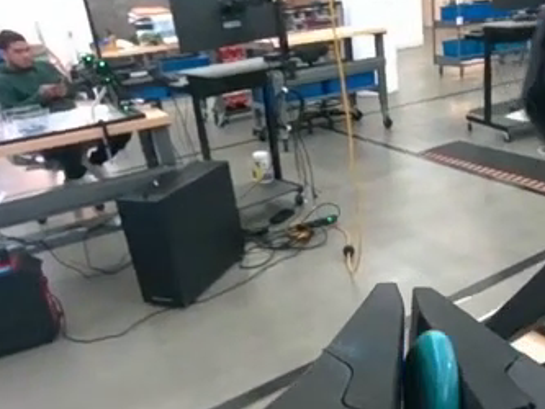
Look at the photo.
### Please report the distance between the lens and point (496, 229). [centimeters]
It's about 317.8 cm away.

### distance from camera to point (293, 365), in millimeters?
Approximately 2228 mm.

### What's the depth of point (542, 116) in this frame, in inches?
Roughly 7.8 in from the viewpoint.

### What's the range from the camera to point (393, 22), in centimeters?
Estimated at 573.7 cm.

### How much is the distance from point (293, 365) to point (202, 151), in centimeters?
~182.9 cm

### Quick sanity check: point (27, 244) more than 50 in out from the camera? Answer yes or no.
yes

